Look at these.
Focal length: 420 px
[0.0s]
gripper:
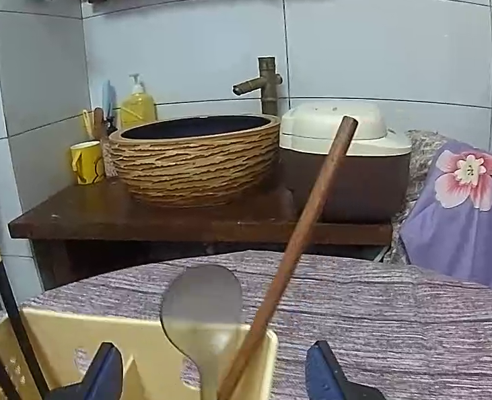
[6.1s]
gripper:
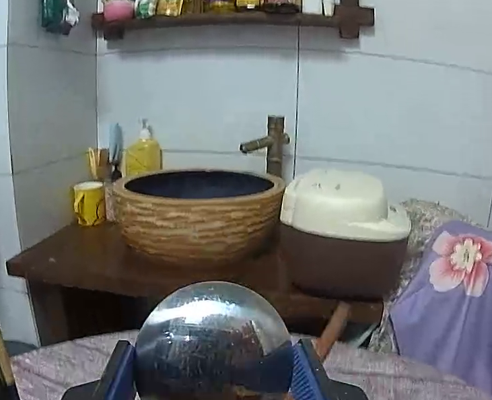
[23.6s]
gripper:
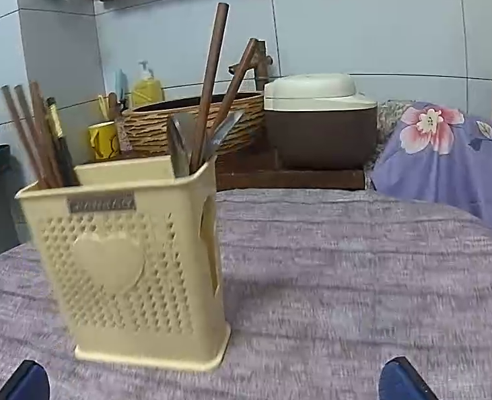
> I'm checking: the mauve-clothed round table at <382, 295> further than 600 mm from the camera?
Nope.
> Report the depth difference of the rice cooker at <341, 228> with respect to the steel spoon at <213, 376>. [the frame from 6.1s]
Roughly 538 mm.
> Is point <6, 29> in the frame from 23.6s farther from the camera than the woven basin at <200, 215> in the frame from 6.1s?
Yep.
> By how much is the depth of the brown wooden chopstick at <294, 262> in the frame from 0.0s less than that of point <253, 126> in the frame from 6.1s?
955 mm.
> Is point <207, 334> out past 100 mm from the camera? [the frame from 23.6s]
Yep.
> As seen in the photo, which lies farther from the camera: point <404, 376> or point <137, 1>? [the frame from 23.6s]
Point <137, 1>.
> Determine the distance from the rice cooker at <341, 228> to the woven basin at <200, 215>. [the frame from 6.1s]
Roughly 257 mm.
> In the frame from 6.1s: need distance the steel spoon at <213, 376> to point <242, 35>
Roughly 1089 mm.
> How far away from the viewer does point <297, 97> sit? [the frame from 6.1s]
Roughly 1090 mm.
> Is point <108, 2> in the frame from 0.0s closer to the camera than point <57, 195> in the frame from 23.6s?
Nope.
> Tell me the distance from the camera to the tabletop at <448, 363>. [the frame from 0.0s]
Roughly 339 mm.
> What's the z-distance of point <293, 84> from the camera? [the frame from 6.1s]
Roughly 1084 mm.
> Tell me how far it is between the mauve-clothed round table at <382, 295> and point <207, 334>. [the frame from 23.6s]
Roughly 178 mm.
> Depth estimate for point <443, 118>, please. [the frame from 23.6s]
Roughly 760 mm.
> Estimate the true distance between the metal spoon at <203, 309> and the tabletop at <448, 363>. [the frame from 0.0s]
Roughly 297 mm.
